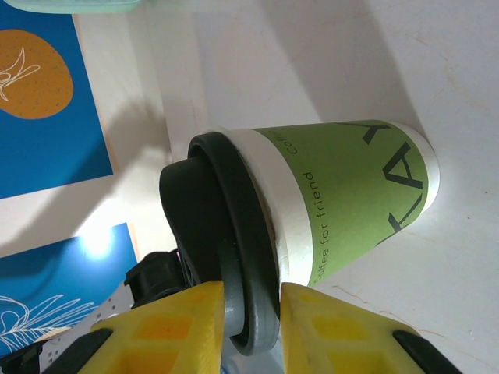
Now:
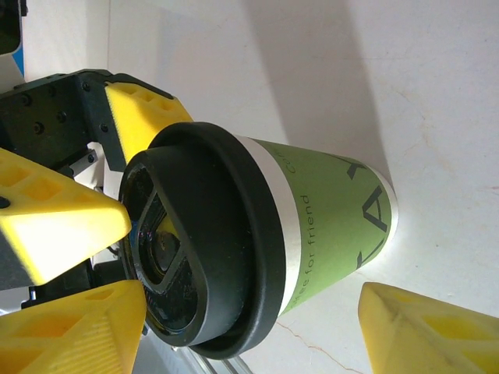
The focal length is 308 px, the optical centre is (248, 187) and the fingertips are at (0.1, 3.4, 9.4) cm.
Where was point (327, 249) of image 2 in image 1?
[344, 218]
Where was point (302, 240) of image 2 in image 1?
[309, 214]
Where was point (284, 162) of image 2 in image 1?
[285, 145]
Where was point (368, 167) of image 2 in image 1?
[395, 125]
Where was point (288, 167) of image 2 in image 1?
[288, 149]
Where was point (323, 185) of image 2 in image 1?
[330, 158]
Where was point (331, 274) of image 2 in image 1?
[358, 240]
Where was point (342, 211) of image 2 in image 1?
[356, 179]
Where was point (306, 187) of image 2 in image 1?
[310, 164]
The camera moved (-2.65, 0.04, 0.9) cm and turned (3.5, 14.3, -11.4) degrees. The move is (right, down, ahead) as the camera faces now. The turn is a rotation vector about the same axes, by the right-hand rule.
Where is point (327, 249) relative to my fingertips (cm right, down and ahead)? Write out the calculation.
Match in image 1: (344, 218)
Lens distortion: small
With the camera's turn undone = (344, 218) rotated by (-3.5, -14.3, 11.4) degrees = (256, 246)
Parallax in x = 256 − 327 = -71 px
Pixels from centre = 256 − 248 = 8 px
Depth = (focal length × move right − pixels from centre × move ahead) / parallax = (308 × (-2.65) − 8 × 0.9) / (-71) = (-816.2 − 7.2) / (-71) = -823.4 / (-71) = 11.6 cm
Right of the camera = (x − centre x) × depth / focal length = (327 − 248) × 11.6 / 308 = 3.0 cm
Down from the camera = (y − centre y) × depth / focal length = (249 − 187) × 11.6 / 308 = 2.3 cm
From the fingertips = (right, down, depth) − fingertips = (3.0, 2.3, 11.6) − (0.1, 3.4, 9.4) = (2.9, -1.1, 2.2) cm
Would the fingertips close on that exact spot? no
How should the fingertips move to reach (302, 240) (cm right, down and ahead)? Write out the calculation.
Match in image 1: (309, 214)
Lens distortion: small
With the camera's turn undone = (309, 214) rotated by (-3.5, -14.3, 11.4) degrees = (224, 236)
Parallax in x = 224 − 302 = -78 px
Pixels from centre = 224 − 248 = -24 px
Depth = (focal length × move right − pixels from centre × move ahead) / parallax = (308 × (-2.65) − (-24) × 0.9) / (-78) = (-816.2 − (-21.6)) / (-78) = -794.6 / (-78) = 10.2 cm
Right of the camera = (x − centre x) × depth / focal length = (302 − 248) × 10.2 / 308 = 1.8 cm
Down from the camera = (y − centre y) × depth / focal length = (240 − 187) × 10.2 / 308 = 1.8 cm
From the fingertips = (right, down, depth) − fingertips = (1.8, 1.8, 10.2) − (0.1, 3.4, 9.4) = (1.7, -1.6, 0.8) cm
Would the fingertips close on that exact spot? maybe
